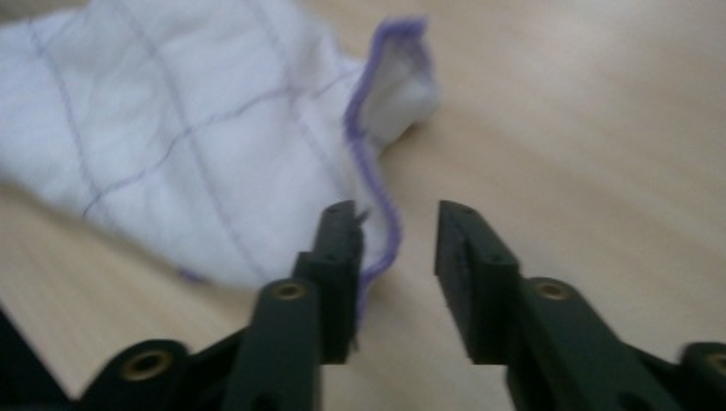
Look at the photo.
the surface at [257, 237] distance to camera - 12.1 centimetres
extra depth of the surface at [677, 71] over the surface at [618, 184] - 2.3 centimetres
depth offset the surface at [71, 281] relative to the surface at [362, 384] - 2.2 centimetres
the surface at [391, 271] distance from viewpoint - 14.1 centimetres
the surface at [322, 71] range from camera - 16.3 centimetres
